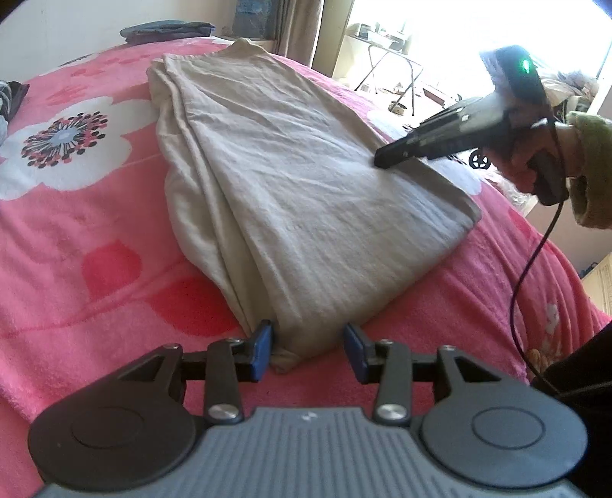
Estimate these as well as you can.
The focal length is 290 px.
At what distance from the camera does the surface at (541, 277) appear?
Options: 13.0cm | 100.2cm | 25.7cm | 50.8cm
25.7cm
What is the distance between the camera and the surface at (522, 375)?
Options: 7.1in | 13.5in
7.1in
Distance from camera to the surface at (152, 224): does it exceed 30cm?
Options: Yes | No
No
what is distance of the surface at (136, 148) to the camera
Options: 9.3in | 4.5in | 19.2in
9.3in
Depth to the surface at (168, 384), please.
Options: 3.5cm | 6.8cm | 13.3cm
6.8cm
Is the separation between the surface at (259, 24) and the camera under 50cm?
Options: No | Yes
No
